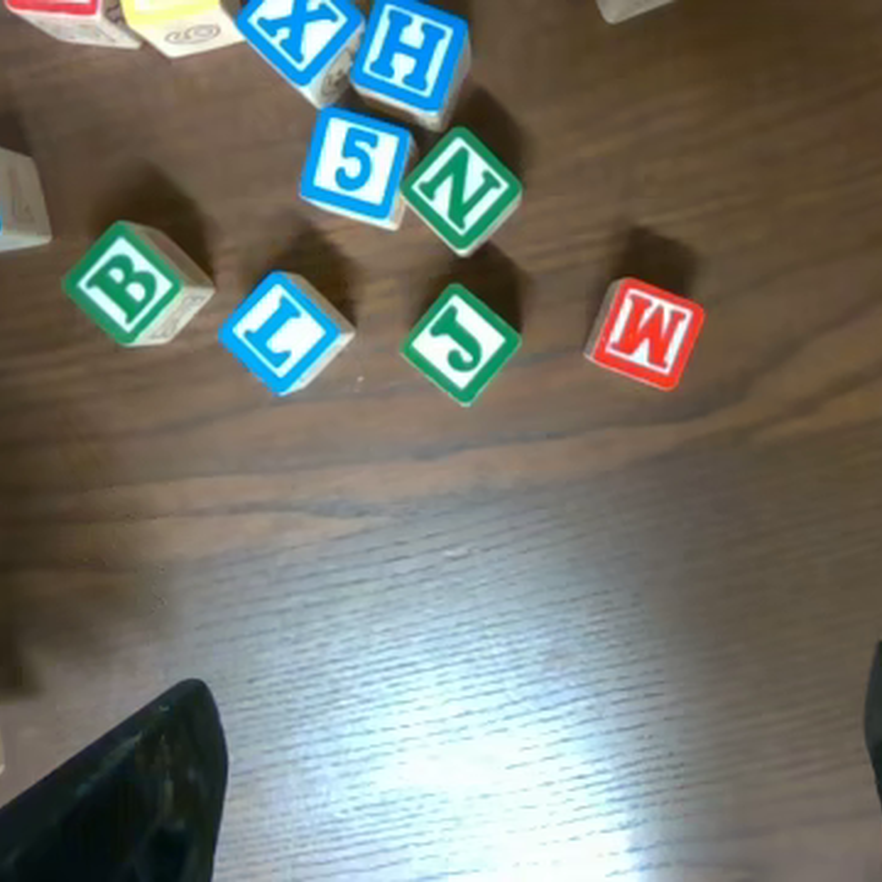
<question>gripper aperture needed for the red block @ (650,319)?
A. 0.02 metres
B. 0.01 metres
C. 0.03 metres</question>
<answer>C. 0.03 metres</answer>
<question>What is the distance between the blue block @ (285,331) and the red block @ (650,319), measured point to point?
A. 0.08 metres
B. 0.12 metres</question>
<answer>B. 0.12 metres</answer>
<question>What's the actual width across the blue block @ (285,331)?
A. 0.03 metres
B. 0.06 metres
C. 0.02 metres
D. 0.01 metres</question>
<answer>A. 0.03 metres</answer>
